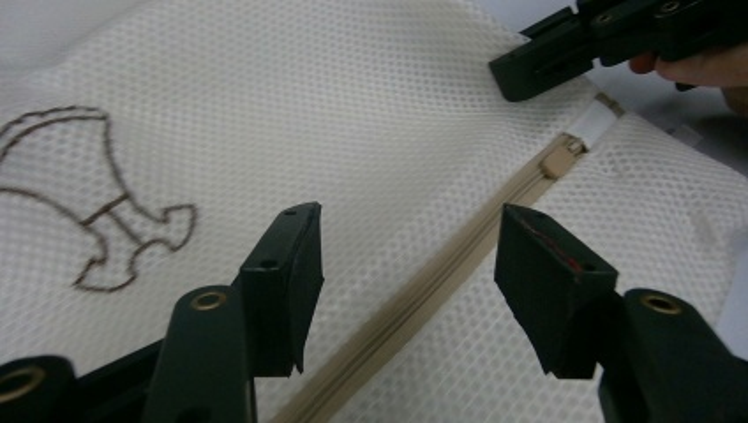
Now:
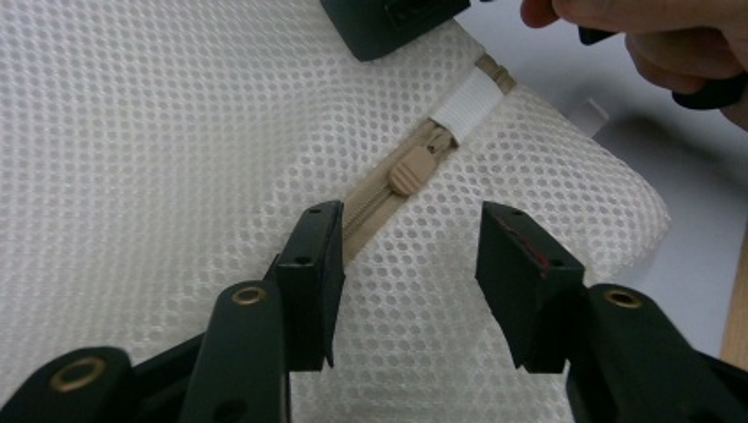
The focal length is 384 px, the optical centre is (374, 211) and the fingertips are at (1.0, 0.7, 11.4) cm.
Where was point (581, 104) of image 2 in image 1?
[679, 126]
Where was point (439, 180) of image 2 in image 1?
[575, 174]
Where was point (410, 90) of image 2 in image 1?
[548, 116]
